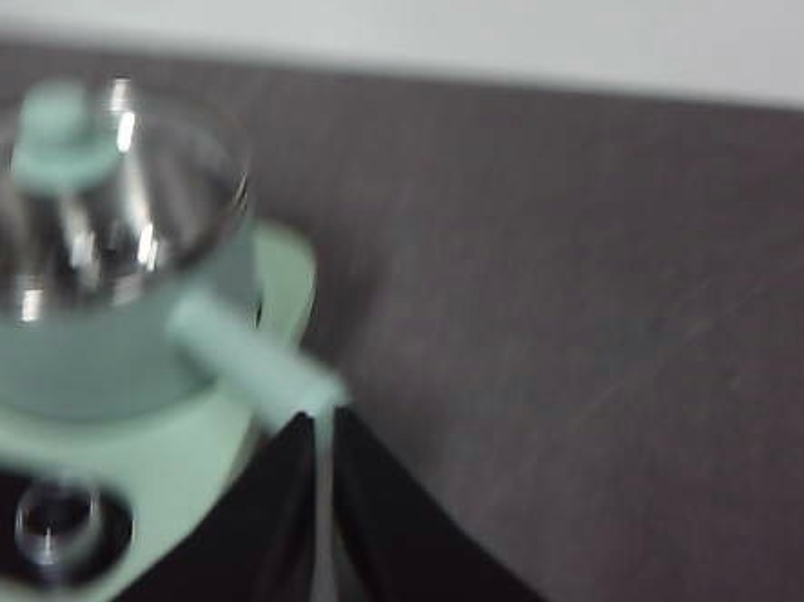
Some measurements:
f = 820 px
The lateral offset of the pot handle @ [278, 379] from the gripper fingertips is 1.6 cm to the left.
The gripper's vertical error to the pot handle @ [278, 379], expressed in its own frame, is 9.2 cm down.
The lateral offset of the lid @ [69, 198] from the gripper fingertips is 10.7 cm to the left.
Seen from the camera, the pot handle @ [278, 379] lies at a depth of 31.6 cm.
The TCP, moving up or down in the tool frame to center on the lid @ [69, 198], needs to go 3.7 cm down.
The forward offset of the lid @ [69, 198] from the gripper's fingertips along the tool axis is 22.8 cm.
